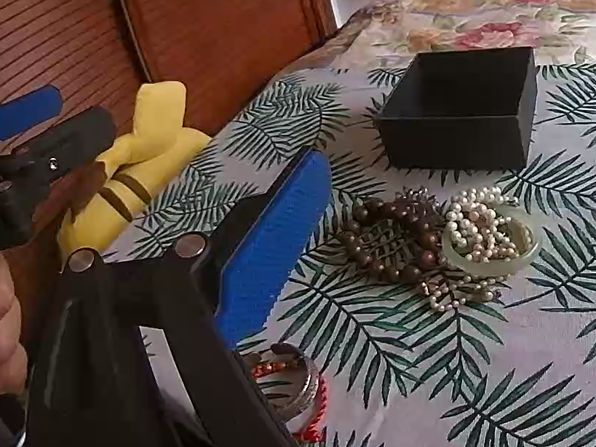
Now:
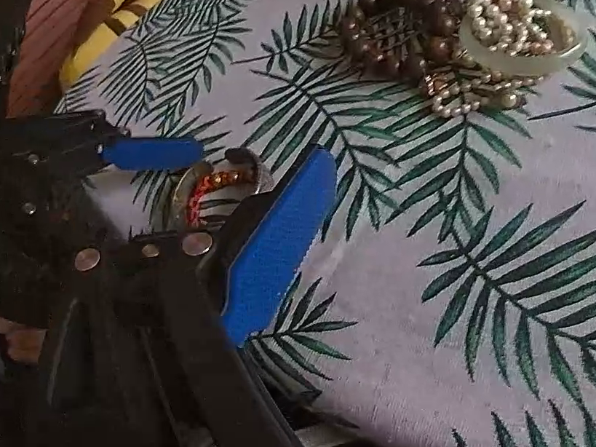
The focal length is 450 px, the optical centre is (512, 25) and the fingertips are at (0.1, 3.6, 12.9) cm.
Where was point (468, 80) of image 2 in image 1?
[453, 281]
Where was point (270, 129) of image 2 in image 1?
[302, 326]
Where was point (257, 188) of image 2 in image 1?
[305, 373]
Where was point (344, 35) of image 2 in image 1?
[347, 245]
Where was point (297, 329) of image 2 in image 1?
out of view
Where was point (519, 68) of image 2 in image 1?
[492, 270]
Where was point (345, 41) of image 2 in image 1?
[348, 251]
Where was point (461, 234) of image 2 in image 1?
[467, 394]
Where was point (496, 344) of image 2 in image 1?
out of view
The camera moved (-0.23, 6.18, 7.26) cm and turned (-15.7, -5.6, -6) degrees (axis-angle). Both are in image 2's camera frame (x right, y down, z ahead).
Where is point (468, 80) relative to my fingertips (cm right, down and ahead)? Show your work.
In image 1: (453, 281)
Lens distortion: too large to triangulate
Depth ≈ 23.7 cm
Right of the camera = (x − centre x) × depth ÷ focal length = (468 − 512) × 23.7 ÷ 450 = -2.3 cm
Down from the camera = (y − centre y) × depth ÷ focal length = (80 − 25) × 23.7 ÷ 450 = 2.9 cm
Offset = (right, down, depth) − fingertips = (-2.3, 2.9, 23.7) − (0.1, 3.6, 12.9) = (-2.4, -0.7, 10.8) cm
Would closing now pinch that exact spot? no
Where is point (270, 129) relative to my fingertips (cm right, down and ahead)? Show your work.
In image 1: (302, 326)
Lens distortion: too large to triangulate
Depth ≈ 21.7 cm
Right of the camera ≈ -13.4 cm
Down from the camera ≈ 5.7 cm
Offset = (right, down, depth) − fingertips = (-13.4, 5.7, 21.7) − (0.1, 3.6, 12.9) = (-13.5, 2.1, 8.8) cm
Would closing now pinch that exact spot? no
